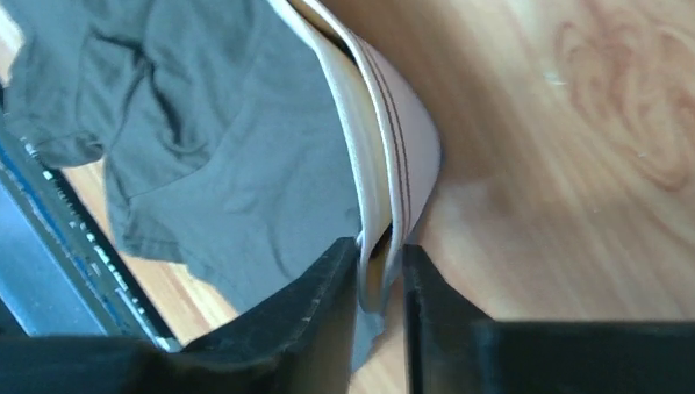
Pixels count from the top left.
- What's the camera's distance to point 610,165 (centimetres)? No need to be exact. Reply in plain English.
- Estimated at 12 cm.
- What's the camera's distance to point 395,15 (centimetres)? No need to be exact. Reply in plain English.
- Estimated at 14 cm.
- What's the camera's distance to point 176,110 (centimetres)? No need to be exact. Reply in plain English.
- Estimated at 24 cm.
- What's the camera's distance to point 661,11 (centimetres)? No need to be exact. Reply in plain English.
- Estimated at 10 cm.
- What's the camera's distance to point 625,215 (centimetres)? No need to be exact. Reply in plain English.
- Estimated at 12 cm.
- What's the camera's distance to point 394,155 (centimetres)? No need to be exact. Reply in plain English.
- Estimated at 13 cm.
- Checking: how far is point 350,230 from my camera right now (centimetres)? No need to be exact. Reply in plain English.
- Depth: 19 cm.
